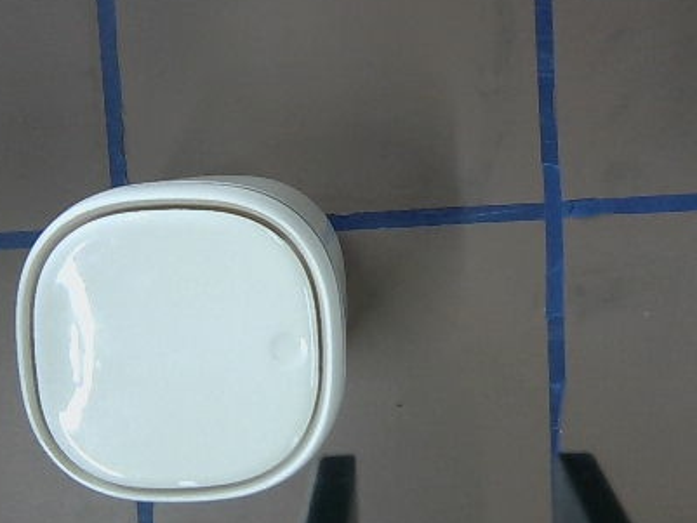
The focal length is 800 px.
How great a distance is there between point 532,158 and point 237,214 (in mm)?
195

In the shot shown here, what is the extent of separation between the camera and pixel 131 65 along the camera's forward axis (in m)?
0.443

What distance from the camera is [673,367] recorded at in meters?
0.458

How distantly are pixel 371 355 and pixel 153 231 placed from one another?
0.603ft

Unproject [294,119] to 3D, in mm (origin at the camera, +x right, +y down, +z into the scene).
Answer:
(-30, -79, 444)

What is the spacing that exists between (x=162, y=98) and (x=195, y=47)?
1.31 inches

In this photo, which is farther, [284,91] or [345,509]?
[284,91]

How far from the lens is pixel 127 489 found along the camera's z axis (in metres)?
0.341

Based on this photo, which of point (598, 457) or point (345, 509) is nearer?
point (345, 509)

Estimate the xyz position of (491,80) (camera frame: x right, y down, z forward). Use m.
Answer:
(0.079, -0.100, 0.435)

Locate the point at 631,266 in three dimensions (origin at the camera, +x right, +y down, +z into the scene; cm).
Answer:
(16.1, 0.3, 44.9)

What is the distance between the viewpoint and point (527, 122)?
43.8cm

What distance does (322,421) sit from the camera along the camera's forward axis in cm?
33.1

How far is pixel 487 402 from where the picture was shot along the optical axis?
1.531 feet

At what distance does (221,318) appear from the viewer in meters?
0.325

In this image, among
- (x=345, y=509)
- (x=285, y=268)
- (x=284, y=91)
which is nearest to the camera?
(x=345, y=509)

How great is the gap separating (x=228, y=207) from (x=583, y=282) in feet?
0.746

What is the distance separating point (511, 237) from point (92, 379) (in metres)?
0.235

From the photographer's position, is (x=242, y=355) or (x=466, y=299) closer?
(x=242, y=355)

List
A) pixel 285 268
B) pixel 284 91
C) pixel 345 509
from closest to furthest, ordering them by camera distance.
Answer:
pixel 345 509 < pixel 285 268 < pixel 284 91

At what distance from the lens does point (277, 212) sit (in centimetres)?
32.1

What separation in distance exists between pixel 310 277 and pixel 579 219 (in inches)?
7.57

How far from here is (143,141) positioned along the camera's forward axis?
450mm
